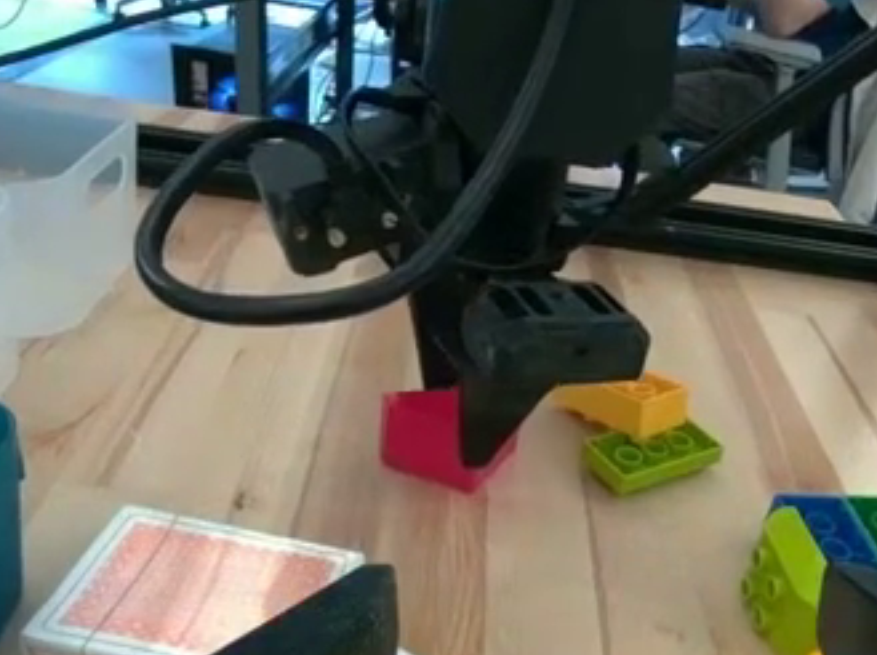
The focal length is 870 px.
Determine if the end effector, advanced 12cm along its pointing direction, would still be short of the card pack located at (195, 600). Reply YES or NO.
YES

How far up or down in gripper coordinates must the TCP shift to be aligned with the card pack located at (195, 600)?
Move 8.8cm down.

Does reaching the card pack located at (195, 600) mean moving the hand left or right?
The answer is left.

